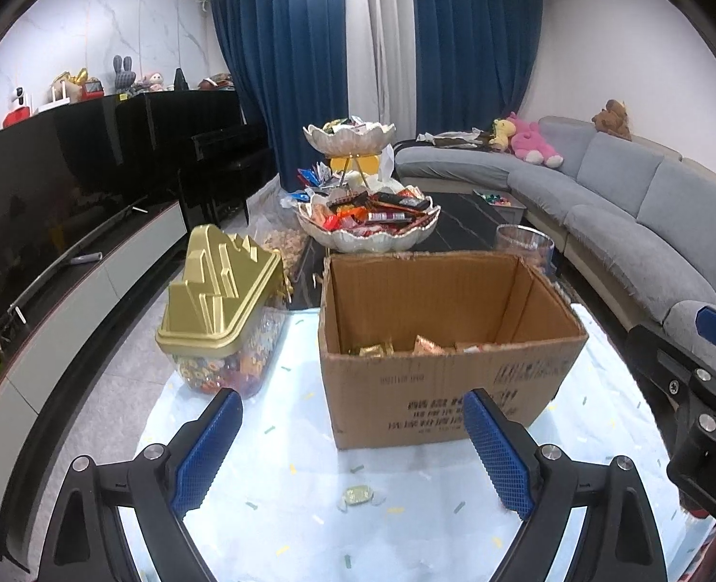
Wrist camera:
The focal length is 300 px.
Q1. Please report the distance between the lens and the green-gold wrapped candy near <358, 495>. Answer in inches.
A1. 9.2 inches

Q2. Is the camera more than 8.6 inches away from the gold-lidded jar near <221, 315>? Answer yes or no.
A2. yes

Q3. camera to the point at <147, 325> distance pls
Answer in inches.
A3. 43.6 inches

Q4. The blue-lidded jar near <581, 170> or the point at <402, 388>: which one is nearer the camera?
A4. I can't see the blue-lidded jar here.

